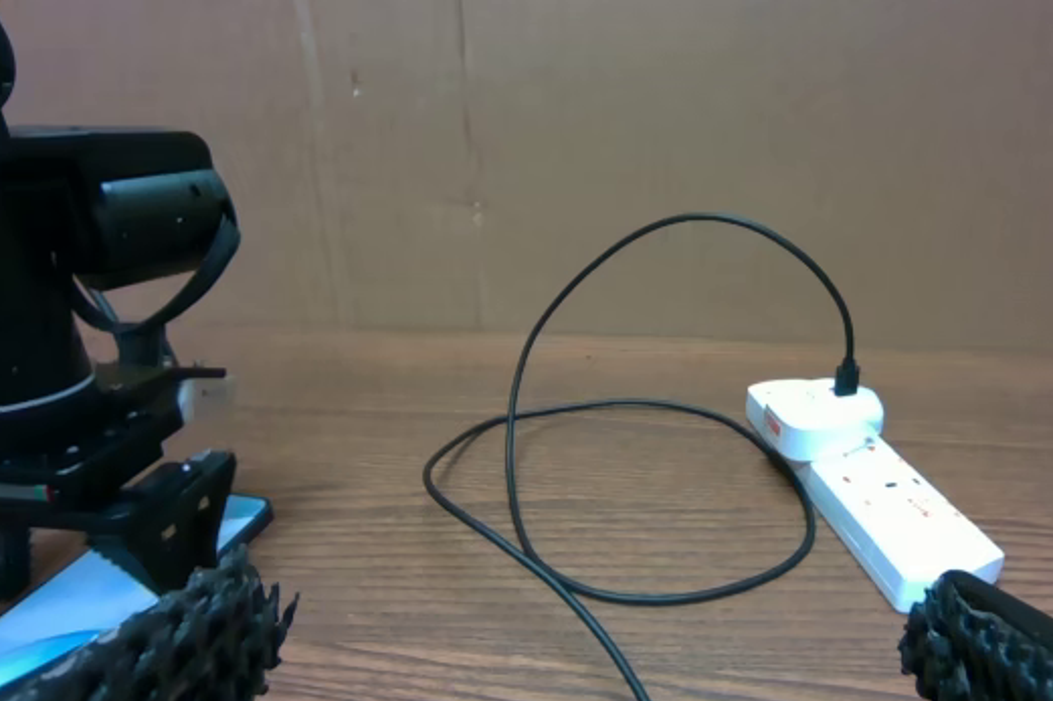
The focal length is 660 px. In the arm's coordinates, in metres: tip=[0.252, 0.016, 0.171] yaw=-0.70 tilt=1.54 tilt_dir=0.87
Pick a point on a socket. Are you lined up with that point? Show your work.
Socket: pixel (880, 485)
Spot straight below the gripper: below the image
Offset right in the image ≈ 0.152 m
Offset up in the image ≈ 0.233 m
Image right, in the arm's axes = (cos(yaw), sin(yaw)) = (cos(-0.70), sin(-0.70)) = (0.765, -0.644)
Image up, in the arm's axes = (-sin(yaw), cos(yaw)) = (0.644, 0.765)
Move = offset right × image right + offset up × image up = 0.152 × (0.765, -0.644) + 0.233 × (0.644, 0.765) = (0.266, 0.080) m
Goal = tip + move = (0.252, 0.016) + (0.266, 0.080) = (0.518, 0.096) m
Length of the move = √(0.266² + 0.080²) = 0.278 m
Lined up (within 0.02 m)? 0.278 ≥ 0.02, so no
